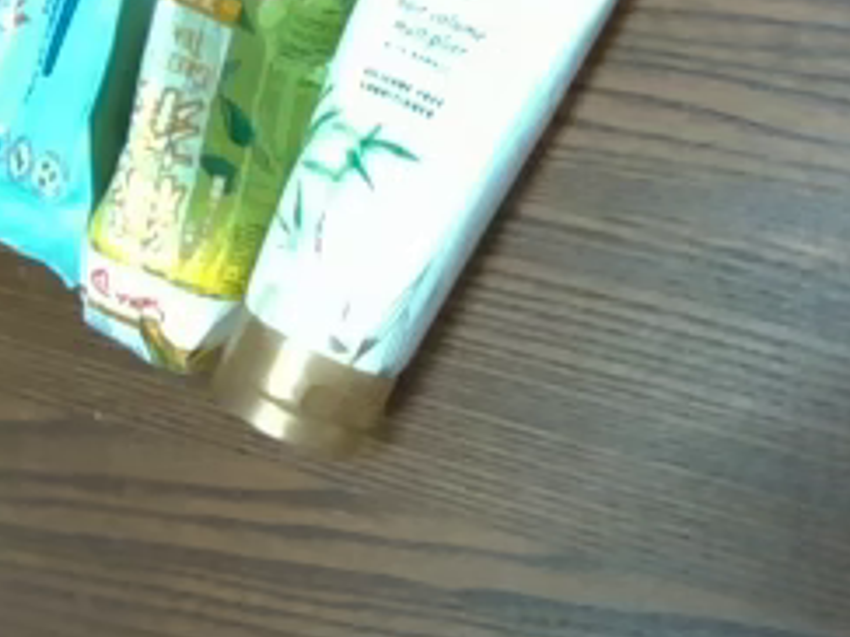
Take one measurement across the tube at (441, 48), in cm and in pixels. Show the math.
Actual size ≈ 5.9 cm
Edges: (359, 5), (554, 108)
Size in the image = √((554 - 359)² + (108 - 5)²) = 221 px
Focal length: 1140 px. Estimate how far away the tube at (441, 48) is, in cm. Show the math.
Depth = focal length · actual size / size in the image = 1140 · 5.9 / 221 = 30.4 cm
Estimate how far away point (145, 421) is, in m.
0.383
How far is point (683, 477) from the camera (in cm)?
30.6
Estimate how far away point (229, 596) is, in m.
0.371
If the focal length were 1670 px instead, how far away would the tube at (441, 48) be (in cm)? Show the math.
Depth = focal length · actual size / size in the image = 1670 · 5.9 / 221 = 44.6 cm
